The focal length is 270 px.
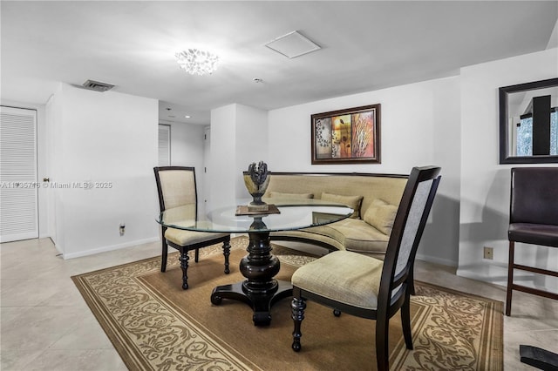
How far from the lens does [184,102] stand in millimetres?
4273

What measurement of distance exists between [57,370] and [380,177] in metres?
3.35

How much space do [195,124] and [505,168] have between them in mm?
5690

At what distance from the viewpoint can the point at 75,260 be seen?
3.30 meters

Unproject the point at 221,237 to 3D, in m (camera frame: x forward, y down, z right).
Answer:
(2.71, 0.52, -0.58)

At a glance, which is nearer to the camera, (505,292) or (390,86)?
(505,292)

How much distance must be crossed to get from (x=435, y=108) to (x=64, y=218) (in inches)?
185

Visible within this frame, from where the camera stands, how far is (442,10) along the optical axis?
1.80 meters

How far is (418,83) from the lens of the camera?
3.28 meters

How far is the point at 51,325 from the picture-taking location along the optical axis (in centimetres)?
193

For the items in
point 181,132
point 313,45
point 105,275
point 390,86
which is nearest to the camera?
point 313,45

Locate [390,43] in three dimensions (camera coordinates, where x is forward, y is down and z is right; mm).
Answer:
(2281, -1201, 942)

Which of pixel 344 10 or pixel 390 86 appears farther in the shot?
pixel 390 86

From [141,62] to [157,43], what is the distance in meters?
0.52

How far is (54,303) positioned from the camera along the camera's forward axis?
2238mm

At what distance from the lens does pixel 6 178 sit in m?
4.06

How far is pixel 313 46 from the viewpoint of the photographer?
2287mm

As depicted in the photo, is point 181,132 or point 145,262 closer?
point 145,262

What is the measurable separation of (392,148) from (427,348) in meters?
2.45

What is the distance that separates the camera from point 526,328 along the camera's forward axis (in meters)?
1.86

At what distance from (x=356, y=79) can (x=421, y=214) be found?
218 centimetres

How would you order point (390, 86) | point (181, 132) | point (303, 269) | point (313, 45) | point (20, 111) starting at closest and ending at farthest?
1. point (303, 269)
2. point (313, 45)
3. point (390, 86)
4. point (20, 111)
5. point (181, 132)

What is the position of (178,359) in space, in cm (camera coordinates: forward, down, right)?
(157, 102, -59)
